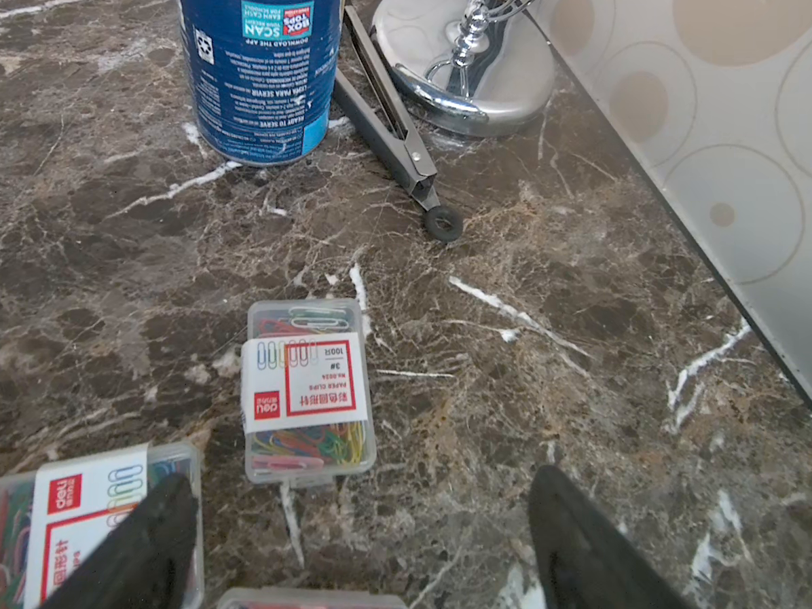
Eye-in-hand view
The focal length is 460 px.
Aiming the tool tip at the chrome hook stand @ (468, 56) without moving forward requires 2.9 inches right and 1.9 inches up.
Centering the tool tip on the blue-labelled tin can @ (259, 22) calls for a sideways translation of 1.8 inches left.
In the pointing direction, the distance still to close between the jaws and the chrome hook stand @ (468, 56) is 11.3 inches.
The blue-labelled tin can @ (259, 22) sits 7.8 inches from the camera.
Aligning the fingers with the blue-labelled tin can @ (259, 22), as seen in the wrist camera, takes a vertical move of 3.0 inches up.
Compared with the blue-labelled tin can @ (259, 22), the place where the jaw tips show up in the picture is lower.
